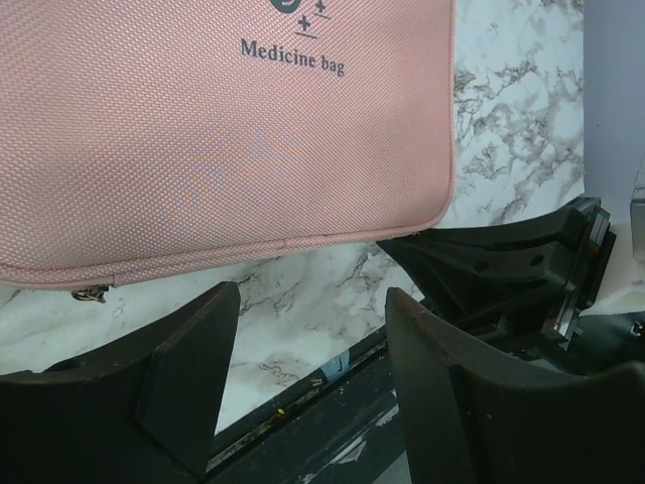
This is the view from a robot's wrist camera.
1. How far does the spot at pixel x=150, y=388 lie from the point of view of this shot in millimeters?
Around 74 mm.
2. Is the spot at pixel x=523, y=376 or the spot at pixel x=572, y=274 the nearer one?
The spot at pixel x=523, y=376.
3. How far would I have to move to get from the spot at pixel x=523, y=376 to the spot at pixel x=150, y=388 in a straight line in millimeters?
Around 67 mm.
